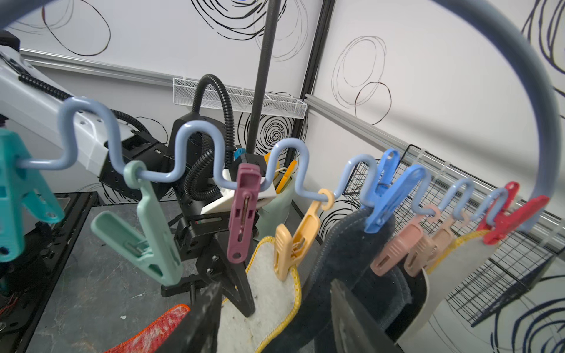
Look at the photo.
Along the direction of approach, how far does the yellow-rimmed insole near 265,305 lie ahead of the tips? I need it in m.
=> 0.047 m
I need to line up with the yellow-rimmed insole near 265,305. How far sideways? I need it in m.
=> 0.011 m left
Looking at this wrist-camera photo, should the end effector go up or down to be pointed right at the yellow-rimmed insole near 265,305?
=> down
